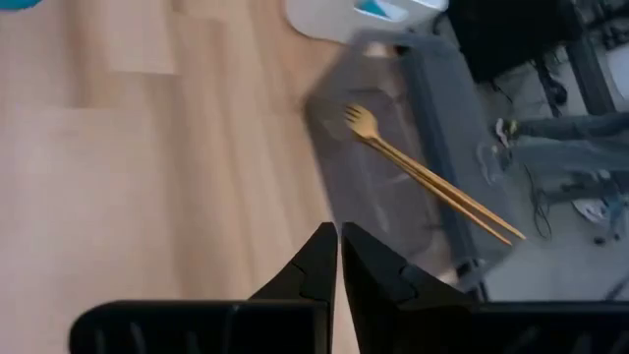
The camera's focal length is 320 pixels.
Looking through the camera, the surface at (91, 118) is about 0.193 metres away.
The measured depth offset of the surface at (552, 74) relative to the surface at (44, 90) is 1.919 metres.
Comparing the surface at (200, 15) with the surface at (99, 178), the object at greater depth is the surface at (200, 15).
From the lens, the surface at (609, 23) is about 2.171 metres away.
